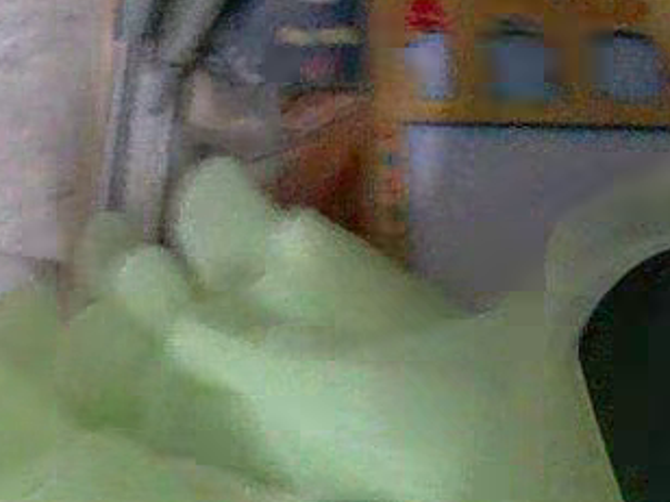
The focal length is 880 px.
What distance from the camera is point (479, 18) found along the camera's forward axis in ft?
1.176

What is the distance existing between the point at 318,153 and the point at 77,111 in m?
0.334

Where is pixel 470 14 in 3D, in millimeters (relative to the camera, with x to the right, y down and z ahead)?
(53, -95, 359)

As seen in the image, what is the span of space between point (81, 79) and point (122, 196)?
0.130 meters

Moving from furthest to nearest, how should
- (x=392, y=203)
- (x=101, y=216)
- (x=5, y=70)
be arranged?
(x=5, y=70) → (x=101, y=216) → (x=392, y=203)

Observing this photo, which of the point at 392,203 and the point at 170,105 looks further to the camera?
the point at 170,105

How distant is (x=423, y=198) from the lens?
0.334 meters

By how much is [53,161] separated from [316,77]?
12.54 inches

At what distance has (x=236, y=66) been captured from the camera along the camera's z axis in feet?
1.681

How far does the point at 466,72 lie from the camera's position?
34.9 centimetres

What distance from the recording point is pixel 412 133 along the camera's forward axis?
0.342 m

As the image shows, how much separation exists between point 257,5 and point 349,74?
6.3 centimetres

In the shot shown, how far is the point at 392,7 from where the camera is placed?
1.180 ft

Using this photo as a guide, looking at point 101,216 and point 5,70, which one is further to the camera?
point 5,70

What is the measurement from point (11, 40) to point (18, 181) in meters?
0.112

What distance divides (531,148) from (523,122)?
11 mm

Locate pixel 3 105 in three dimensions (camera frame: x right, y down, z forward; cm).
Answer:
(-25.8, -11.3, 65.5)

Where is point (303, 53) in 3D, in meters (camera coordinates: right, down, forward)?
(-0.016, -0.097, 0.431)

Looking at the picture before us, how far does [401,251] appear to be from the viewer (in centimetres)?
32.8

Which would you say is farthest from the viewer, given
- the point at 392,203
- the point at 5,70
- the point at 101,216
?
the point at 5,70

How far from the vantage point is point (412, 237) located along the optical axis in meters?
0.329

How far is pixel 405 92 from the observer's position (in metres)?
0.347
